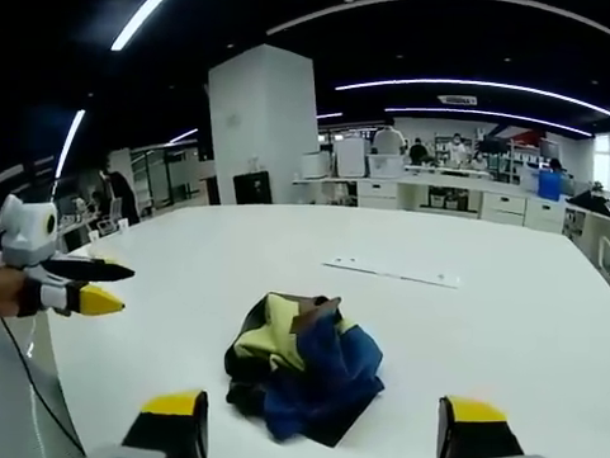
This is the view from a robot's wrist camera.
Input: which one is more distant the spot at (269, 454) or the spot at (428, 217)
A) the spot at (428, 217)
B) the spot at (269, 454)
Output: A
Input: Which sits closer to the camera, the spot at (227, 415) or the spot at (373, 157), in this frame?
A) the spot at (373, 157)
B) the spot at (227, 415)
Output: B
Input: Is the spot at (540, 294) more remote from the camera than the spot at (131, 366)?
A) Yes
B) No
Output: A
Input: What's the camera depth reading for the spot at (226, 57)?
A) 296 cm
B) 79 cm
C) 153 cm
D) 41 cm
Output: A
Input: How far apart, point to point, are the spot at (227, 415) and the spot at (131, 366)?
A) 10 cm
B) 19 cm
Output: B
